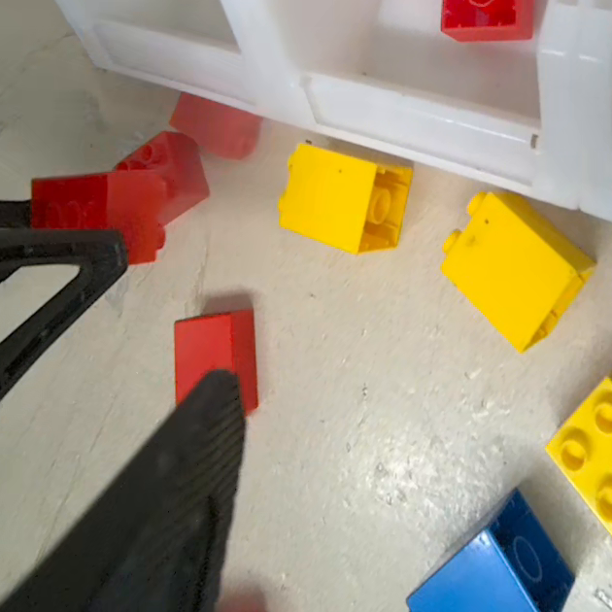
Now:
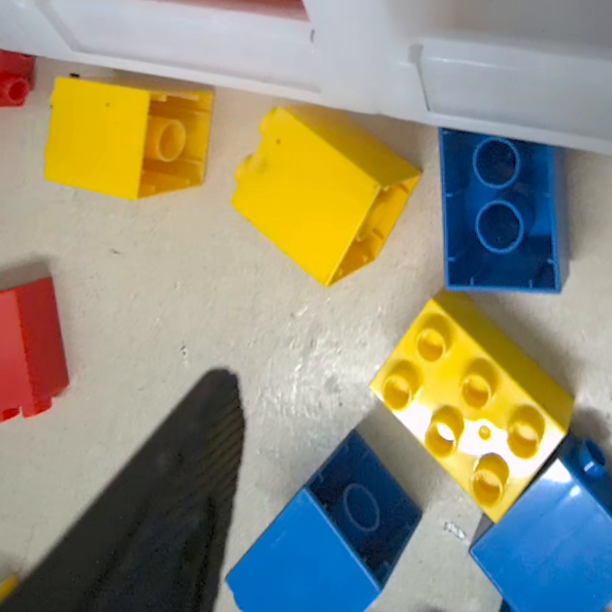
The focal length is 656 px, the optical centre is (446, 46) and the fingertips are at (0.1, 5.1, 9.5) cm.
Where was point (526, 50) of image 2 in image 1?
out of view
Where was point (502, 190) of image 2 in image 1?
out of view
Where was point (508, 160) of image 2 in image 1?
out of view
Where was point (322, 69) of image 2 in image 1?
[538, 167]
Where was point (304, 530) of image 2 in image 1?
[483, 571]
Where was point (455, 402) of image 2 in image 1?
out of view
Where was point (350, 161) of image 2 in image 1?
[550, 247]
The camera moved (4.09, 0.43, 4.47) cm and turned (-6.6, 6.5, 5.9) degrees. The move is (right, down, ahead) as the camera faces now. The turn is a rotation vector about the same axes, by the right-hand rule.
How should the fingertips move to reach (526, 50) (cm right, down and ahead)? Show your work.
In image 1: out of view, so can't triangulate
Estimated depth ≈ 15.7 cm
Right of the camera = (x - centre x) · depth / focal length = (526 - 446) · 15.7 / 656 = 1.9 cm
Down from the camera = (y - centre y) · depth / focal length = (50 - 46) · 15.7 / 656 = 0.1 cm
Offset = (right, down, depth) - fingertips = (1.9, 0.1, 15.7) - (0.1, 5.1, 9.5) = (1.8, -5.0, 6.2) cm
Would the fingertips close on that exact spot? no
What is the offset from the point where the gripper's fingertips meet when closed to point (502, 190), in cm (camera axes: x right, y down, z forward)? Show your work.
In image 1: out of view, so can't triangulate
Estimated depth ≈ 18.4 cm
Right of the camera ≈ 1.6 cm
Down from the camera ≈ 3.8 cm
Offset = (right, down, depth) - fingertips = (1.6, 3.8, 18.4) - (0.1, 5.1, 9.5) = (1.5, -1.3, 8.9) cm
Would the fingertips close on that exact spot? no
